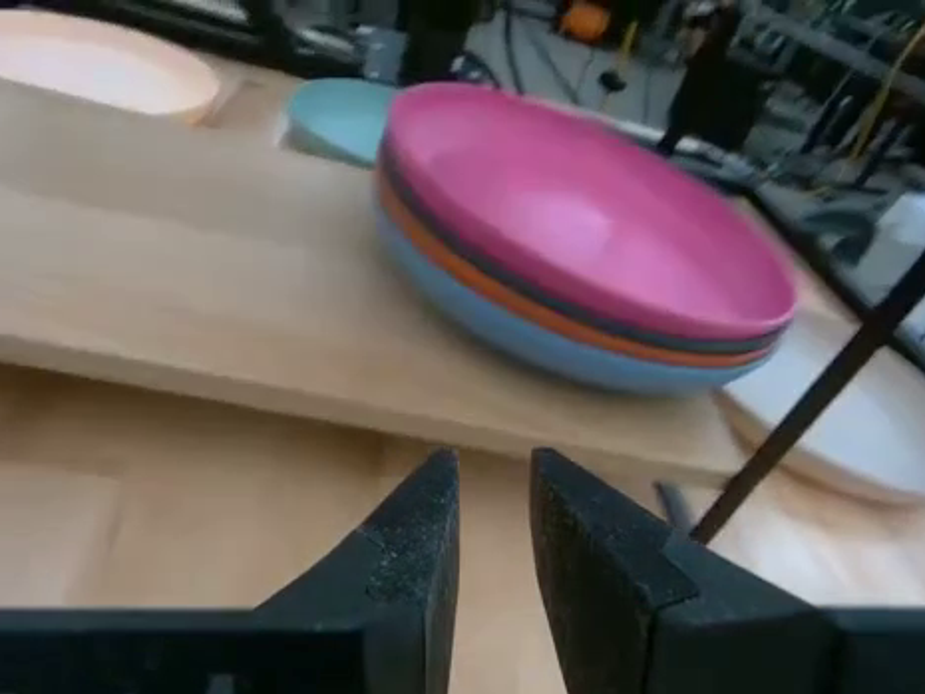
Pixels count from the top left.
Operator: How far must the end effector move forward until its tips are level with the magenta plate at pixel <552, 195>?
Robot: about 23.6 centimeters
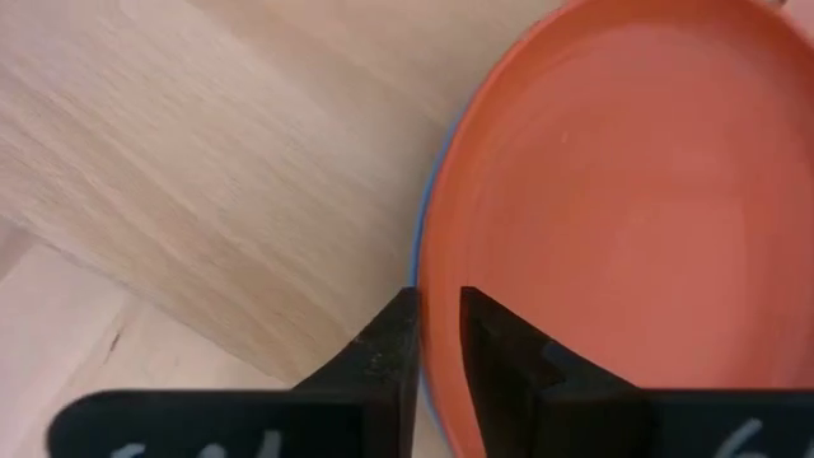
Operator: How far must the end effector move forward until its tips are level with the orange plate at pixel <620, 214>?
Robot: about 4.7 centimeters
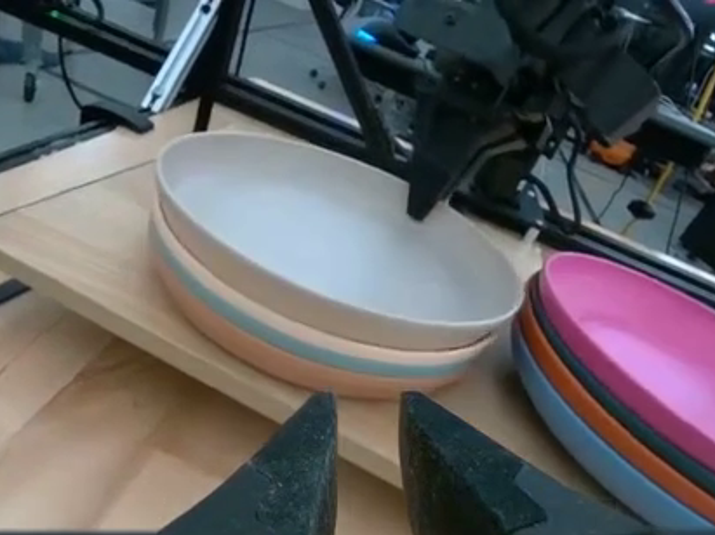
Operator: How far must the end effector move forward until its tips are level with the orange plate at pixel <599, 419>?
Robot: about 10.1 centimeters
